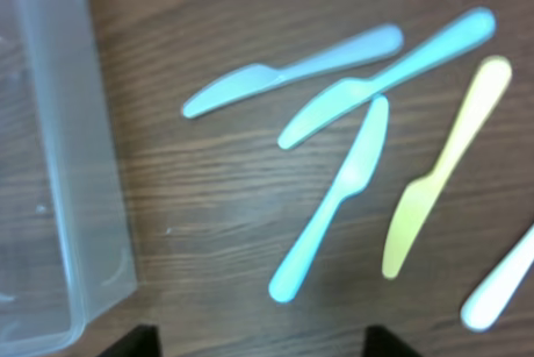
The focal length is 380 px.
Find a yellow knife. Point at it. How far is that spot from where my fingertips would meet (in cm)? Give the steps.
Where the fingertips would meet: at (253, 346), depth ≈ 9.5 cm
Yellow knife: at (491, 81), depth ≈ 26.4 cm
Ahead = object depth - fingertip depth = 26.4 - 9.5 = 16.9 cm
Right of the fingertips ≈ 16.8 cm
Down from the fingertips ≈ -12.4 cm
Distance = √(ahead² + right² + down²) = √(16.9² + 16.8² + (-12.4)²) = 26.9 cm
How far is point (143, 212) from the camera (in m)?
0.32
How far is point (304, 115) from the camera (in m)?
0.29
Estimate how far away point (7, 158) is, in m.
0.34
